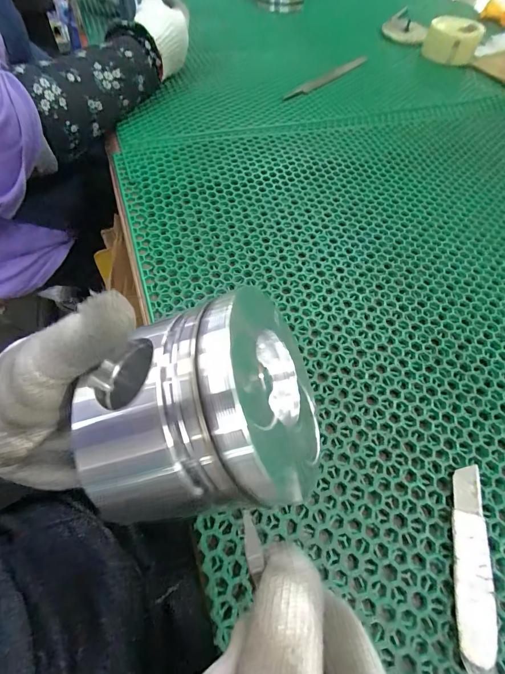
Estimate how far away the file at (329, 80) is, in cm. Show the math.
Opposite edges: (283, 100), (366, 59)
Actual size ≈ 15.7 cm
Apparent size = √((366 - 283)² + (100 - 59)²) = 93 px
Focal length ≈ 330 px
Distance from the camera = focal length × actual size / apparent size = 330 × 15.7 / 93 = 55.7 cm
